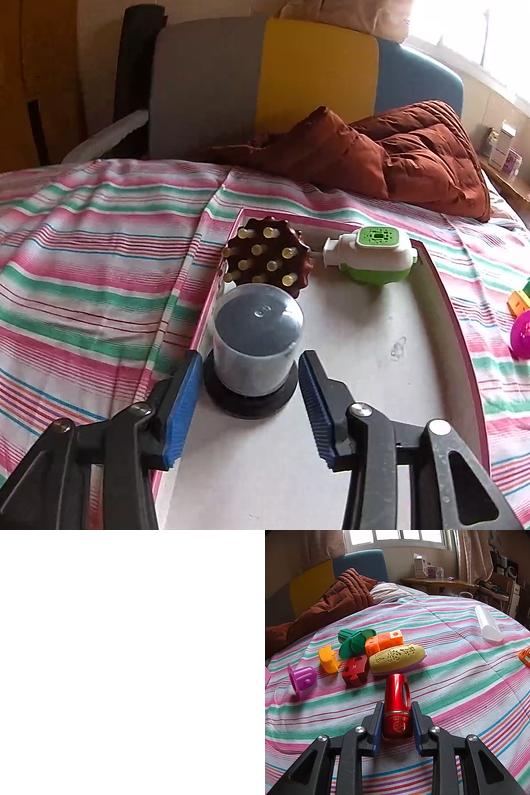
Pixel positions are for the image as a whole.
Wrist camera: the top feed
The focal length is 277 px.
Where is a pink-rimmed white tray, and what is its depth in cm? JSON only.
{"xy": [375, 373], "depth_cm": 17.2}
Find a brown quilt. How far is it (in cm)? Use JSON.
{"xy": [390, 158], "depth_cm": 36.6}
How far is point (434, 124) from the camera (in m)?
0.442
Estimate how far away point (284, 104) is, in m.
0.737
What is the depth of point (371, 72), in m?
0.624
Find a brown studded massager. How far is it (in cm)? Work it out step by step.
Pixel: (267, 257)
Endpoints: (226, 245), (310, 263)
Apparent size = √((310 − 226)² + (263 − 245)²) = 86 px
Actual size ≈ 6.1 cm
Distance from the camera = focal length × actual size / apparent size = 277 × 6.1 / 86 = 19.6 cm
